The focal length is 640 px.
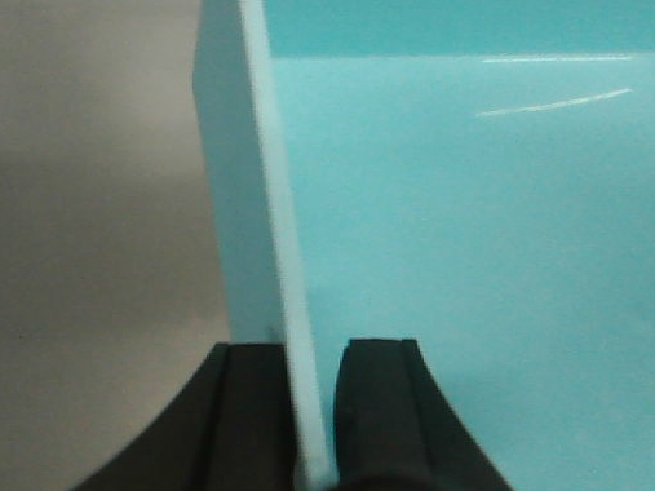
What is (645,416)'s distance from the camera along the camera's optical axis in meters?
0.214

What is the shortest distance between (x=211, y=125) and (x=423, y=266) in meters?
0.079

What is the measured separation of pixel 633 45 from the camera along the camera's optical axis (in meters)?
0.251

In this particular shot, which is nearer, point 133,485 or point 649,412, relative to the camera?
point 133,485

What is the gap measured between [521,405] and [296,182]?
9.6 centimetres

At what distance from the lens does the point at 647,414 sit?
21.5cm

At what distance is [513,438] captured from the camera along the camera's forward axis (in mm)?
195

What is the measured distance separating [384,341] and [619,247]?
16.0cm

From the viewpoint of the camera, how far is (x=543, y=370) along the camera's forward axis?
206 mm

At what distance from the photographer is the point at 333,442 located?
0.293 feet

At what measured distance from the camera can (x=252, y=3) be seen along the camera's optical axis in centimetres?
10.8

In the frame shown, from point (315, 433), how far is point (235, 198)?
81 millimetres

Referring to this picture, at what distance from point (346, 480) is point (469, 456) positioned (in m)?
0.015

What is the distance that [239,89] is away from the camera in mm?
123

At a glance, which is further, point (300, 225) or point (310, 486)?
point (300, 225)

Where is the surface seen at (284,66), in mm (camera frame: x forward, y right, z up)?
(213, -14, 61)

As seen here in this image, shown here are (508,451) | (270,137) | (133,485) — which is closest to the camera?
(133,485)

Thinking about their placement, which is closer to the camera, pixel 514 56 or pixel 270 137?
pixel 270 137

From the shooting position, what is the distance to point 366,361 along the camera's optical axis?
9.7 centimetres

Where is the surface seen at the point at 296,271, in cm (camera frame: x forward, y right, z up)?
(9.6, -0.5, -0.4)

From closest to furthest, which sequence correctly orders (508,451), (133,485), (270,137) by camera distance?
(133,485)
(270,137)
(508,451)

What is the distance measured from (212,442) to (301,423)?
12 mm

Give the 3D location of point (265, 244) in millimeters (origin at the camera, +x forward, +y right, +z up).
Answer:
(112, -11, 0)
